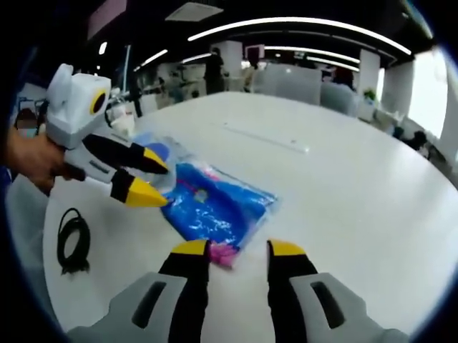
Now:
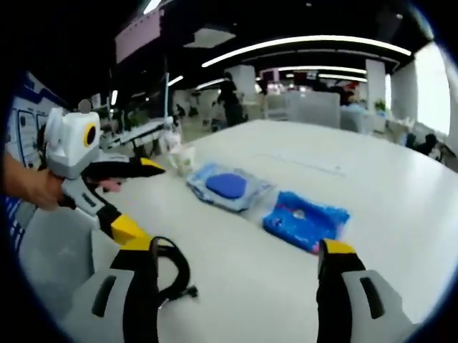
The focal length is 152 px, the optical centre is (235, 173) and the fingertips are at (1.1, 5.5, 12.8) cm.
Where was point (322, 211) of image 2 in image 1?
[227, 195]
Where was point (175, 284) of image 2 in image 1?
[75, 255]
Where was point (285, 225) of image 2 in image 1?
[179, 209]
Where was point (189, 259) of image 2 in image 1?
[91, 233]
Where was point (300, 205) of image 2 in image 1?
[203, 183]
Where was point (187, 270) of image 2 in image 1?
[88, 243]
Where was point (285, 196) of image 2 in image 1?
[182, 170]
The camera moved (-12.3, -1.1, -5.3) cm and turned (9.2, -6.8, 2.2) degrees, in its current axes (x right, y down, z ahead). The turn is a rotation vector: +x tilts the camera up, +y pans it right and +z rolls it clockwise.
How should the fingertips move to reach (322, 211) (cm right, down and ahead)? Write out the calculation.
Match in image 1: (227, 195)
Lens distortion: too large to triangulate
Depth by eye ≈ 20.7 cm
Right of the camera ≈ 13.7 cm
Down from the camera ≈ 5.9 cm
From the fingertips = (right, down, depth) - fingertips = (13.7, 5.9, 20.7) - (1.1, 5.5, 12.8) = (12.6, 0.4, 7.9) cm
If I closed now, would that point be between the fingertips? no
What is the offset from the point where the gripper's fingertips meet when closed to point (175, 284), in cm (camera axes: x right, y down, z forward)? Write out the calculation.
Match in image 1: (75, 255)
Lens distortion: too large to triangulate
Depth by eye ≈ 14.8 cm
Right of the camera ≈ -7.8 cm
Down from the camera ≈ 14.5 cm
From the fingertips = (right, down, depth) - fingertips = (-7.8, 14.5, 14.8) - (1.1, 5.5, 12.8) = (-8.9, 9.0, 2.0) cm
If I closed now, would that point be between the fingertips? no
